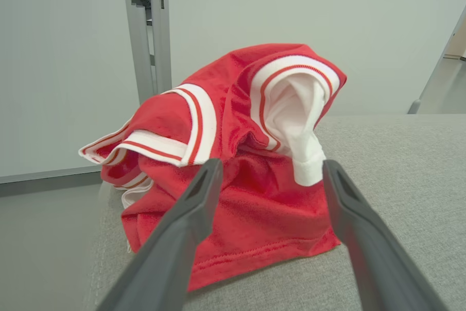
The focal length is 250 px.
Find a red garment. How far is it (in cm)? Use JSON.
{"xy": [239, 116], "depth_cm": 18.1}
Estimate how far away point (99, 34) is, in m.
0.509
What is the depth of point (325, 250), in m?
0.216
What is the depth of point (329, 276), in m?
0.203
